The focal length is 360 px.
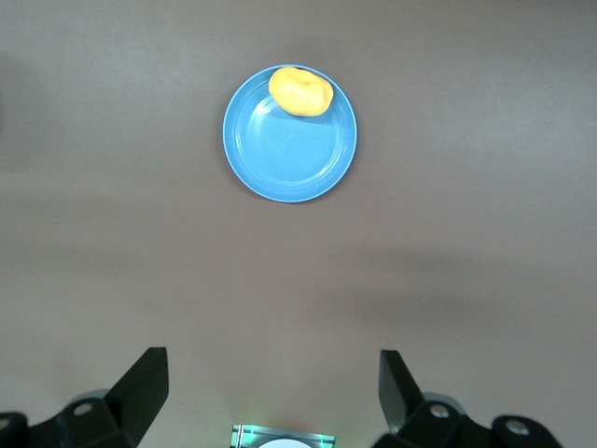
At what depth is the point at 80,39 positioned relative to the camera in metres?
0.526

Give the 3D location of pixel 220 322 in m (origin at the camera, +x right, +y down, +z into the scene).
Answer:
(-0.140, 0.169, 0.627)

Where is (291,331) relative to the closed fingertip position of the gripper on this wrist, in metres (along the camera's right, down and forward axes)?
(-0.006, 0.127, 0.469)

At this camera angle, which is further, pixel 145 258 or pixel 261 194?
pixel 145 258

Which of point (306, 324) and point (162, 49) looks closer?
point (162, 49)

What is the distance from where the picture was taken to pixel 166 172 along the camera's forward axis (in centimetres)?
57.0

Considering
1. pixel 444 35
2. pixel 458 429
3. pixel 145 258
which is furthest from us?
pixel 145 258

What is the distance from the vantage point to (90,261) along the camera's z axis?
1.971 feet

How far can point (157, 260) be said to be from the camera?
23.68 inches

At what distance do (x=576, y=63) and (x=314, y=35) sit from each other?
39.7 centimetres

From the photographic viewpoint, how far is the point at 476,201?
58.4 cm

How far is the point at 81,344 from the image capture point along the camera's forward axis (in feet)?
2.081

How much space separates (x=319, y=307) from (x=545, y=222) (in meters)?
0.402

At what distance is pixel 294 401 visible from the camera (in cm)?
66.4

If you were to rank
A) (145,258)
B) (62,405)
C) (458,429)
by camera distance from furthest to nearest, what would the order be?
(62,405), (145,258), (458,429)

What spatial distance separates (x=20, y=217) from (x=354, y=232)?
54.6 cm

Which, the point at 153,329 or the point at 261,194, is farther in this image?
the point at 153,329

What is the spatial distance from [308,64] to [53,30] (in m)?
0.375

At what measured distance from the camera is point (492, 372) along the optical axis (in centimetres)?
65.3

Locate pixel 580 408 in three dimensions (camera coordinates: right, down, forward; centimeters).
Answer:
(52.1, 34.1, 66.8)

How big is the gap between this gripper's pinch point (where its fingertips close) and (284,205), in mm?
429

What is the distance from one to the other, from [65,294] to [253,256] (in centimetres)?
33.1

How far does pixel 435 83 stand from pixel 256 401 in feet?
2.044

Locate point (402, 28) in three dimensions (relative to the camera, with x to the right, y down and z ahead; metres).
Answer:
(0.149, -0.290, 0.527)

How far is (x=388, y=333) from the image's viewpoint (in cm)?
63.5

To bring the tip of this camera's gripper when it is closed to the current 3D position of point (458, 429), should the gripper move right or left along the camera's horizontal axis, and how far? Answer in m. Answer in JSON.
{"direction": "right", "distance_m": 0.054}

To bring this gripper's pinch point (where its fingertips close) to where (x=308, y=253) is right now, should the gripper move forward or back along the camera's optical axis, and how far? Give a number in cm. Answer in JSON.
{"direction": "forward", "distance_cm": 43.7}
